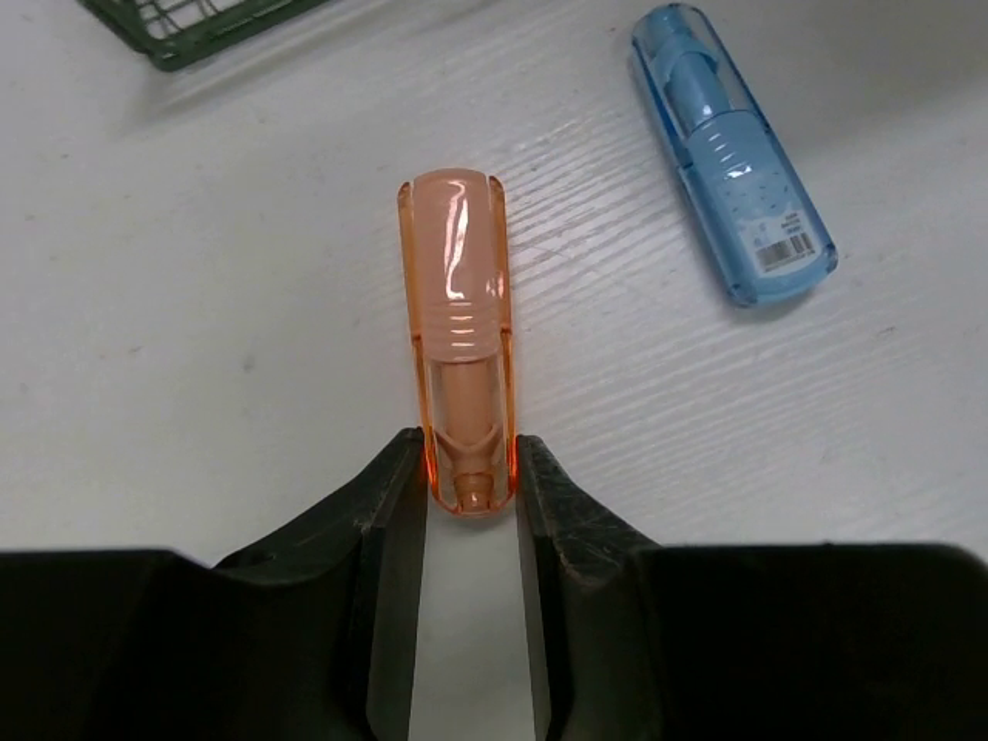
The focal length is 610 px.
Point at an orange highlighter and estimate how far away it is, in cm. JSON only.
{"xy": [451, 209], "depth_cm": 14.3}
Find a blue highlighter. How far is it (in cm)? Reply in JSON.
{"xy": [769, 243], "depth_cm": 14.7}
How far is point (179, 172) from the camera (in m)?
0.176
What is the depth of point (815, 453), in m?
0.155
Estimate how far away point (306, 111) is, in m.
0.175
